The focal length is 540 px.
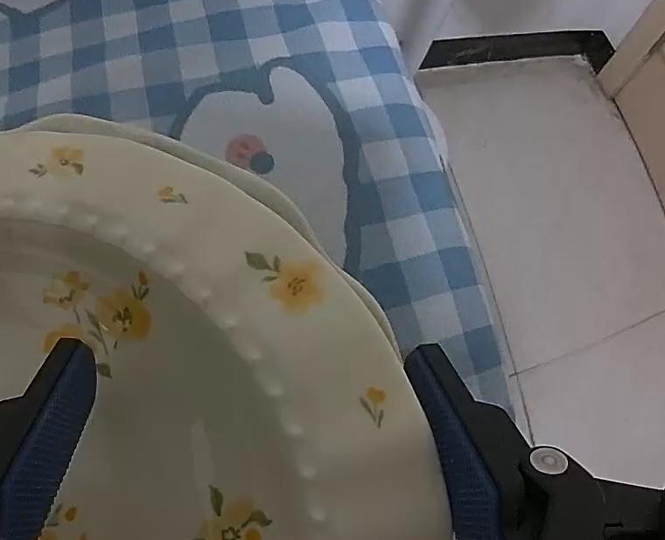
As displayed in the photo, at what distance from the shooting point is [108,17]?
196 millimetres

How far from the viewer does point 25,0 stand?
0.636 feet

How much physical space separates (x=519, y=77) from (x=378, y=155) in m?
1.090

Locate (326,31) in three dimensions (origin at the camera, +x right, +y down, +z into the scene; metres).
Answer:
(0.000, -0.097, 0.206)

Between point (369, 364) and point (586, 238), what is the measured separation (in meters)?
1.077

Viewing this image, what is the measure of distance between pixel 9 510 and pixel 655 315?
1.211 m

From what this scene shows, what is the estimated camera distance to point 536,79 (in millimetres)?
1128

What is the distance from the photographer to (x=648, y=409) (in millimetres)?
960

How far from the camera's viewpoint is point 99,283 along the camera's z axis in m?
0.117

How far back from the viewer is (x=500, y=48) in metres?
1.074

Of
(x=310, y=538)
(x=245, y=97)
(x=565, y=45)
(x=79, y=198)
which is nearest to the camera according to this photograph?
(x=310, y=538)

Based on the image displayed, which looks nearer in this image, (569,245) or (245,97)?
(245,97)

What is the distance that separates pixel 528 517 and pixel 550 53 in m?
1.283

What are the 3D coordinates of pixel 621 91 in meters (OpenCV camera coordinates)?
(0.699, -0.393, 1.092)

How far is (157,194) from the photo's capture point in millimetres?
114

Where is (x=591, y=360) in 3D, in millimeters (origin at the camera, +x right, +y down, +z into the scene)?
(515, 186, 973)

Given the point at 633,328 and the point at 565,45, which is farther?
the point at 565,45

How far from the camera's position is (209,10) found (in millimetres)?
202

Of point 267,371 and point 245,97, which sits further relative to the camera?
point 245,97

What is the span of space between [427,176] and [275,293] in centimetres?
10.5

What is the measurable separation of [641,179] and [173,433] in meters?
1.261

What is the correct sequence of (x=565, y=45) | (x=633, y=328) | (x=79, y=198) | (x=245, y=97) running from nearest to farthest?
(x=79, y=198) < (x=245, y=97) < (x=633, y=328) < (x=565, y=45)

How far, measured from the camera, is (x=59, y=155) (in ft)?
0.379
